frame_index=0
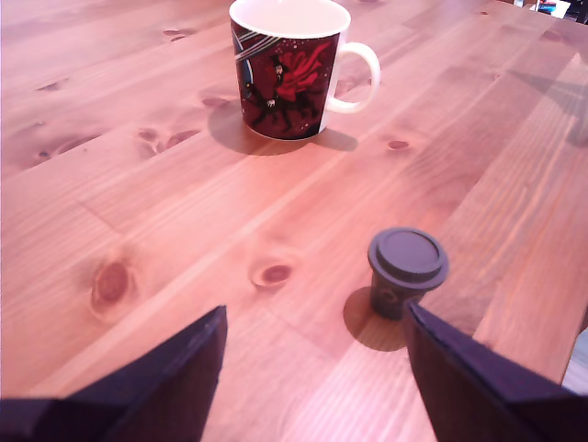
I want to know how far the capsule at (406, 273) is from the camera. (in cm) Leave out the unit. 17.9
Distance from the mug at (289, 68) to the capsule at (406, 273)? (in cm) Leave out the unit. 16.1
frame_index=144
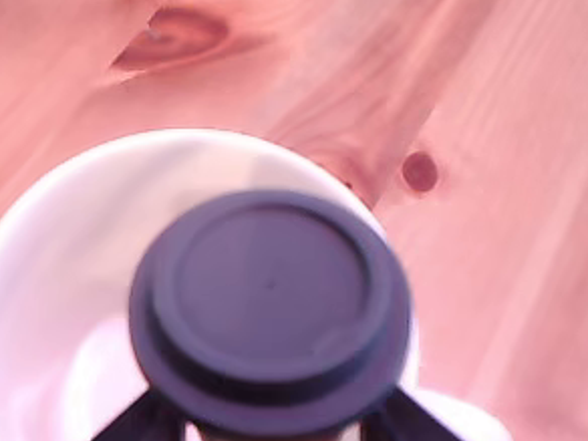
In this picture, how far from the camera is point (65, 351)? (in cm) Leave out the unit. 21.5
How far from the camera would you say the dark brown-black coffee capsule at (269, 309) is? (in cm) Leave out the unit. 10.0
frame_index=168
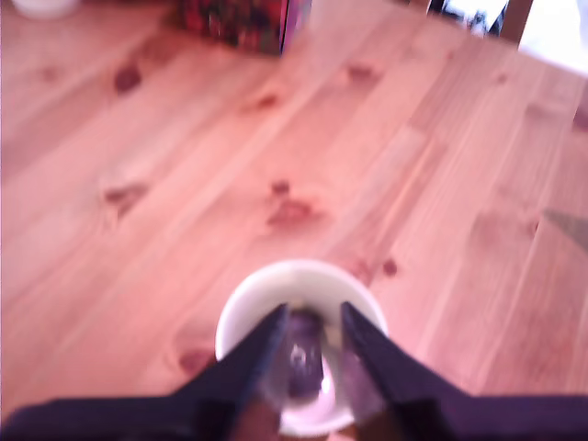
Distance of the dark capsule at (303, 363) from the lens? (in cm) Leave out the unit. 23.2
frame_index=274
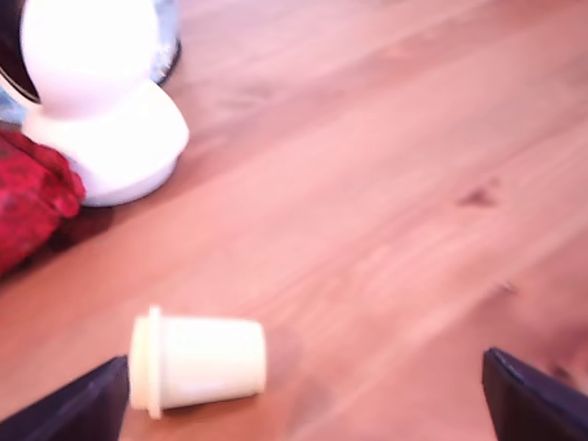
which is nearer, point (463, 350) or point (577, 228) point (463, 350)
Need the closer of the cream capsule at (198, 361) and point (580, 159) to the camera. cream capsule at (198, 361)
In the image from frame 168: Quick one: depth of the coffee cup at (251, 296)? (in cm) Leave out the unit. 21.6
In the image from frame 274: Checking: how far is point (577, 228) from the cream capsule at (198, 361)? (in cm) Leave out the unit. 17.5
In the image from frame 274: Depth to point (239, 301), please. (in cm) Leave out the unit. 24.3
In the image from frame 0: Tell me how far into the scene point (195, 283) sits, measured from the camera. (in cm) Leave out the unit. 21.7
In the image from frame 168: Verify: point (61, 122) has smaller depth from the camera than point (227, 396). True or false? False
